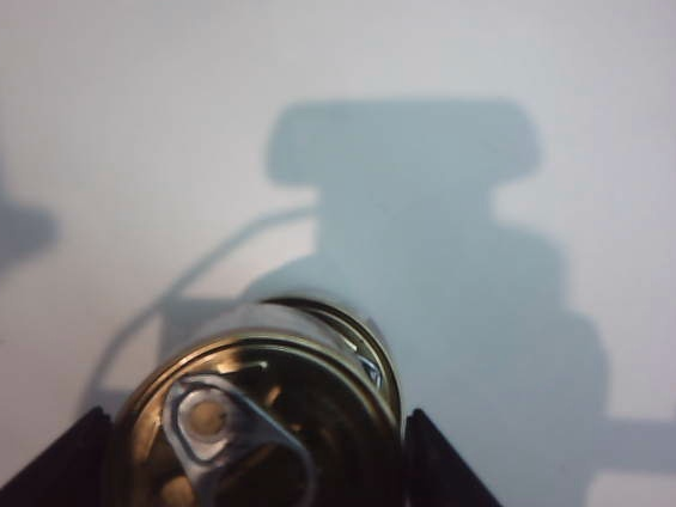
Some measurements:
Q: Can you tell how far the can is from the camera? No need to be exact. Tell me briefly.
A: In camera coordinates, the can has a depth of 10 cm.
